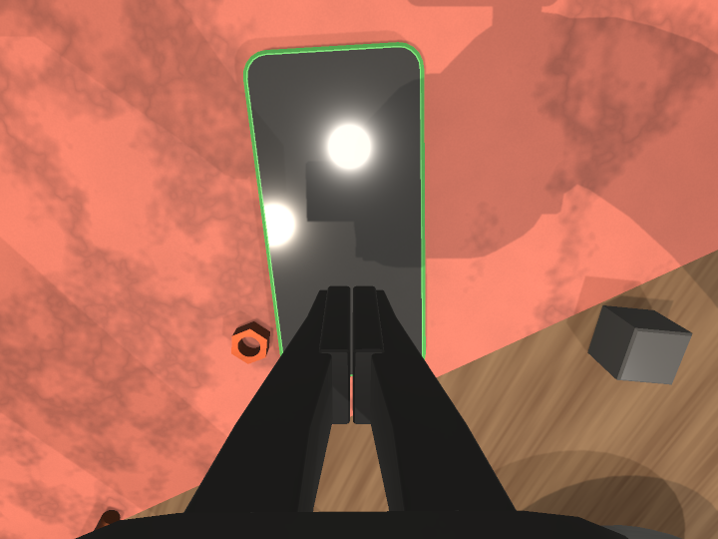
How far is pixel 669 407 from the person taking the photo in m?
0.221

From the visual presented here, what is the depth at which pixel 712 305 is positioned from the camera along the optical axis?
0.663 ft

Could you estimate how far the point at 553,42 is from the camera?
16.2 cm

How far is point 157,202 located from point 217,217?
26mm

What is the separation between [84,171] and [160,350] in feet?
0.287

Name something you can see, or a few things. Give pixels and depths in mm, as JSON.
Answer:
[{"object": "phone", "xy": [341, 176], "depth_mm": 168}, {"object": "cube", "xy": [638, 344], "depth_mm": 178}, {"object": "nut", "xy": [247, 350], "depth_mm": 198}]

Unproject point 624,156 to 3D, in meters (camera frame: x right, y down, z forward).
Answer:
(0.113, -0.048, 0.176)

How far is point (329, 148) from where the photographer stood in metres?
0.165

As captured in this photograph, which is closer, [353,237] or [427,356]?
[353,237]

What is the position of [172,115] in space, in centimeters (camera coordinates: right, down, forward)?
(-7.6, -6.2, 16.8)

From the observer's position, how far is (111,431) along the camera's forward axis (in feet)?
0.709

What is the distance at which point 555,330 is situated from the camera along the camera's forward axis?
205 mm

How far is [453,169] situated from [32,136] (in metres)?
0.174

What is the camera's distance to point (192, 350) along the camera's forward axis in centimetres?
20.2

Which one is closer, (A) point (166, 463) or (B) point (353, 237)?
(B) point (353, 237)

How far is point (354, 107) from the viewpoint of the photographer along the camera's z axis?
0.160m

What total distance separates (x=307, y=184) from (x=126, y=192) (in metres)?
0.079

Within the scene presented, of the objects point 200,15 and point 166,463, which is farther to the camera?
point 166,463
